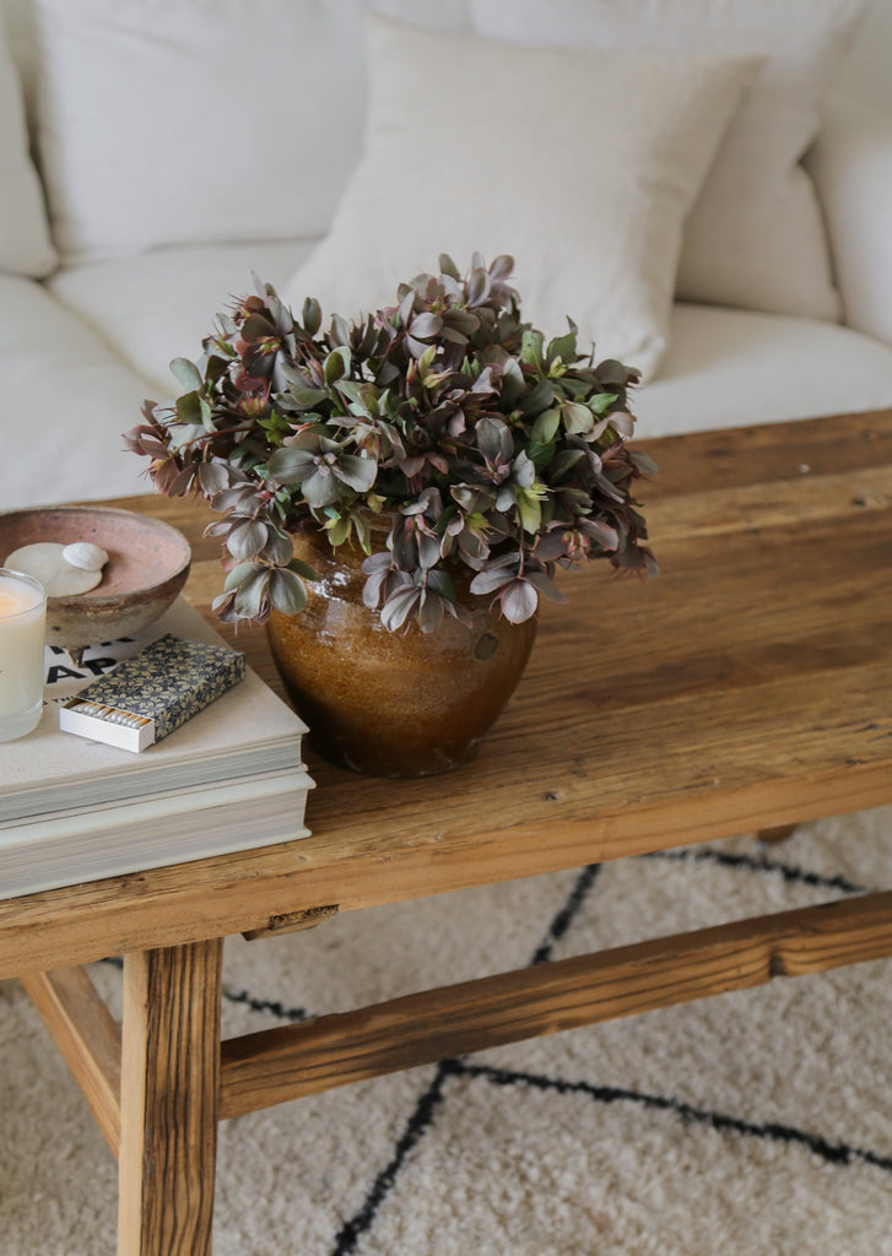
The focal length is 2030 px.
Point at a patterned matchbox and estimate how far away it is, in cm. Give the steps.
Location: (152, 692)
Opposite edges: (63, 731), (242, 653)
Span in pixels = √((242 − 63)² + (731 − 653)²) = 195 px
Actual span ≈ 12.1 cm
Distance from the camera = focal length × actual span ÷ span in pixels = 2030 × 12.1 ÷ 195 = 126.0 cm
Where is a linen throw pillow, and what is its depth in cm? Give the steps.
Location: (526, 178)
Opposite edges: (346, 194), (707, 163)
Span in pixels = √((707 − 346)² + (194 − 163)²) = 362 px
Actual span ≈ 41.6 cm
Distance from the camera = focal length × actual span ÷ span in pixels = 2030 × 41.6 ÷ 362 = 233.3 cm
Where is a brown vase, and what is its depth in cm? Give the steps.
Location: (390, 672)
Opposite edges: (270, 620), (496, 718)
Span in pixels = √((496 − 270)² + (718 − 620)²) = 246 px
Actual span ≈ 15.8 cm
Distance from the camera = focal length × actual span ÷ span in pixels = 2030 × 15.8 ÷ 246 = 130.4 cm
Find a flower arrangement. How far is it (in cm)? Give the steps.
Location: (403, 448)
Opposite edges: (131, 432), (650, 466)
Span in pixels = √((650 − 131)² + (466 − 432)²) = 520 px
Actual span ≈ 32.1 cm
Distance from the camera = focal length × actual span ÷ span in pixels = 2030 × 32.1 ÷ 520 = 125.3 cm
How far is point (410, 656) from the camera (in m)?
1.289
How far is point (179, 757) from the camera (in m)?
1.240
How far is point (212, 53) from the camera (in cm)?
247.9
